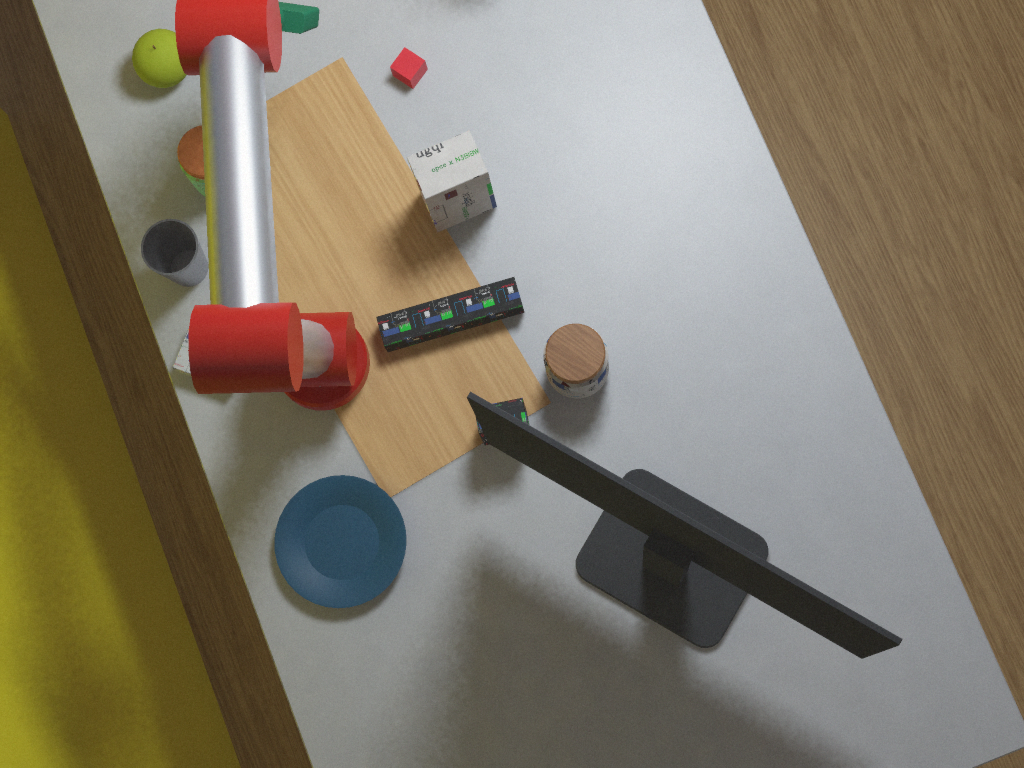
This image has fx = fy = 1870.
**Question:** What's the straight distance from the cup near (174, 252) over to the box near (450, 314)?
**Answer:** 0.40 m

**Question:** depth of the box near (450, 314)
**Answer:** 2.53 m

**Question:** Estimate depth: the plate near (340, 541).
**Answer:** 2.52 m

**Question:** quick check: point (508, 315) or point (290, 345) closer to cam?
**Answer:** point (290, 345)

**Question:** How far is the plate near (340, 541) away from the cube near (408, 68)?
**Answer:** 0.67 m

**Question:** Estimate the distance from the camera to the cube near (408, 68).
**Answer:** 2.61 m

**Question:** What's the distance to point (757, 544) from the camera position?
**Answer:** 2.48 m

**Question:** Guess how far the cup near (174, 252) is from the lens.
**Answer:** 2.60 m

